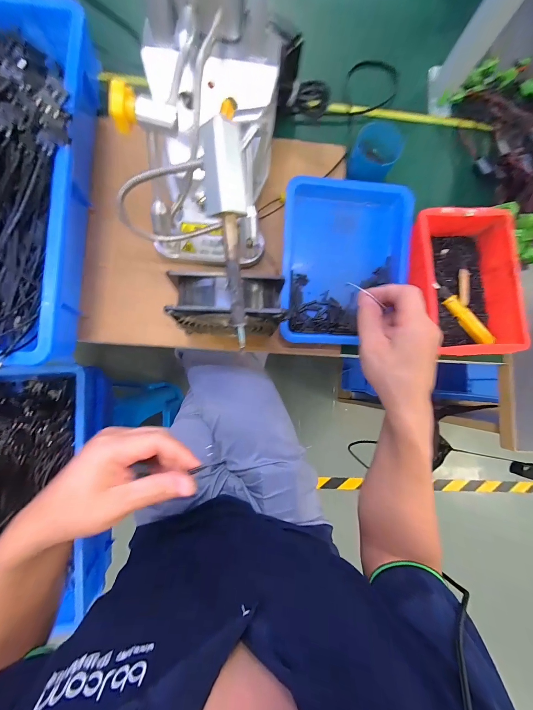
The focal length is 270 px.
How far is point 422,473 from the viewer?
292 millimetres

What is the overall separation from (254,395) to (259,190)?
0.309 m

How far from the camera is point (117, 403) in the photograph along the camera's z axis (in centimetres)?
72.6

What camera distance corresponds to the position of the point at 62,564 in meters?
0.270

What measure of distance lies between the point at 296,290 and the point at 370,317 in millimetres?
123

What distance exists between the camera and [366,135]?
0.392 m

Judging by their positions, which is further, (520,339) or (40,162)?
(520,339)

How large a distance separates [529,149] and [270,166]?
37.2cm

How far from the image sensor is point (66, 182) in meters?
0.312

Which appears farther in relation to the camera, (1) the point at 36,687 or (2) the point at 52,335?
(2) the point at 52,335

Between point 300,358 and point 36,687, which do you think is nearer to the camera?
point 36,687

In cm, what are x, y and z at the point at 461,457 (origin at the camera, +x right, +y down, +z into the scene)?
(85.9, 45.2, 121.1)

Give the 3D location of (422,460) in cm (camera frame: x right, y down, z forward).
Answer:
(16.3, 11.0, 28.7)

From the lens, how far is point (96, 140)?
37.6 centimetres

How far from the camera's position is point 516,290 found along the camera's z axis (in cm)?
36.1

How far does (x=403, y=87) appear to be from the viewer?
17.61 inches

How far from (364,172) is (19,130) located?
43.5 centimetres

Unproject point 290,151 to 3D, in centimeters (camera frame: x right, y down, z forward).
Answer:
(3.5, -30.4, 41.0)

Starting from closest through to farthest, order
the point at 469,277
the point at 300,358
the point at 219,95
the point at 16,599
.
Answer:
the point at 16,599, the point at 219,95, the point at 469,277, the point at 300,358

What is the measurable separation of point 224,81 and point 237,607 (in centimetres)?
52.7

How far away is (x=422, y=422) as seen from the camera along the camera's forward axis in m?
0.280

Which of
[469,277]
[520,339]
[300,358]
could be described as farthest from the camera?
[300,358]

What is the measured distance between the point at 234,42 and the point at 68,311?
355mm
